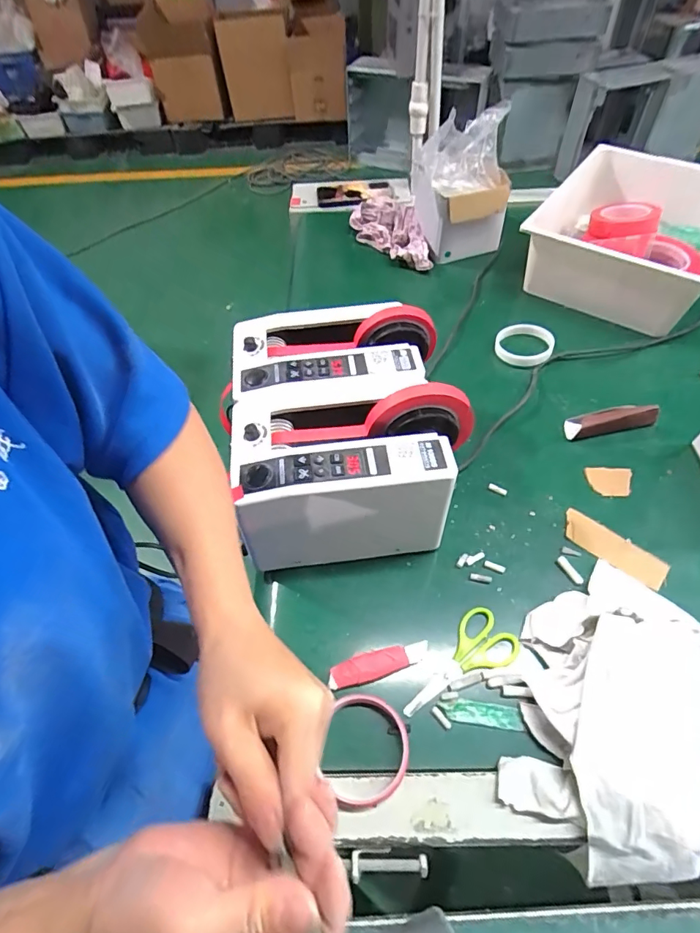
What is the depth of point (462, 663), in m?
0.462
